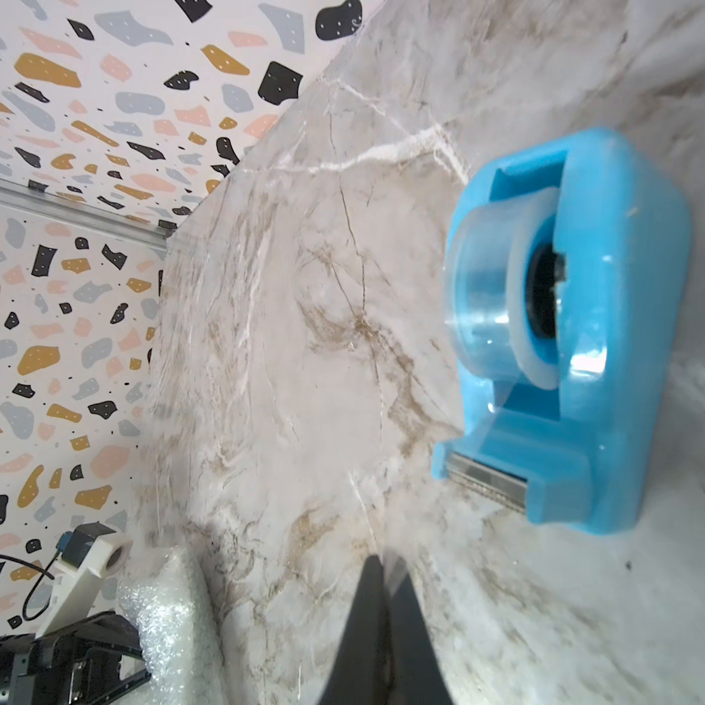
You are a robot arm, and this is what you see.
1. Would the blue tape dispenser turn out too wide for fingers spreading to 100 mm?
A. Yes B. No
B.
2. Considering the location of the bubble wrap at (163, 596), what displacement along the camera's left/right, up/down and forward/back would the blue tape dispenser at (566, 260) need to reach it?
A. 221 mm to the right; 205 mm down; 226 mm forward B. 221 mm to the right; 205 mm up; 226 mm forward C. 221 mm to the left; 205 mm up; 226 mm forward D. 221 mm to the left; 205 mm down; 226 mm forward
D.
